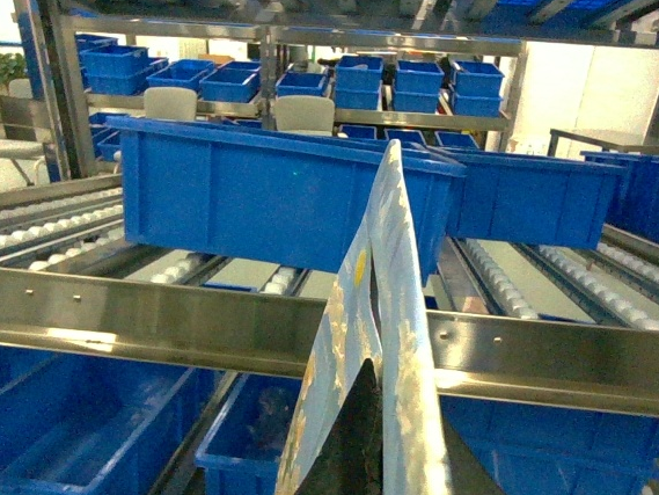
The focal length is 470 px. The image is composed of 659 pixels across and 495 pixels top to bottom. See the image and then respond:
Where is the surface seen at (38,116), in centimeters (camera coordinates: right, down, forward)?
(-75.8, -34.2, 124.5)

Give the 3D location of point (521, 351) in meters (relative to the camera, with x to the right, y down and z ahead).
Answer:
(0.216, 0.117, 0.508)

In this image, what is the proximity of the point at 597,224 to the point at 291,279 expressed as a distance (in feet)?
2.072

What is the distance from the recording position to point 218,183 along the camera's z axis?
2.069ft

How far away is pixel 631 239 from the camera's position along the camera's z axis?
100.3 centimetres

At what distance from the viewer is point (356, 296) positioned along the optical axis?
13.6cm

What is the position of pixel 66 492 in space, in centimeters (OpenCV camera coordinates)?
(-40.9, 38.1, 71.7)

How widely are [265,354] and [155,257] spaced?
307mm

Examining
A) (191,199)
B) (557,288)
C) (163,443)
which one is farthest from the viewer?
(163,443)

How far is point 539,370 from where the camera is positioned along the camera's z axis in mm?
511

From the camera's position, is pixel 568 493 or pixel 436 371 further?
pixel 568 493

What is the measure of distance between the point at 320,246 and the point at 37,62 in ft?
3.453

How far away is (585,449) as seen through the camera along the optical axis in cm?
83.7

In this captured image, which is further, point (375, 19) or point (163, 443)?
point (375, 19)

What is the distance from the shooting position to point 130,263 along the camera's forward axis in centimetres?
71.0

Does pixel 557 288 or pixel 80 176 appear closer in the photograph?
pixel 557 288

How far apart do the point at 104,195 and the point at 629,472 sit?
4.343ft

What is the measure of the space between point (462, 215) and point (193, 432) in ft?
2.606

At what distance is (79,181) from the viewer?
123.6cm

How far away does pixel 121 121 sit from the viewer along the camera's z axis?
0.621 m

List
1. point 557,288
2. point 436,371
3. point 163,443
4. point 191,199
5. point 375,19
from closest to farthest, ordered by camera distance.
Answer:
point 436,371 → point 191,199 → point 557,288 → point 163,443 → point 375,19

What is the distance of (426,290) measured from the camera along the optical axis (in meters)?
0.661

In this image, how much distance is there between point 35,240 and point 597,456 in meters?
1.083
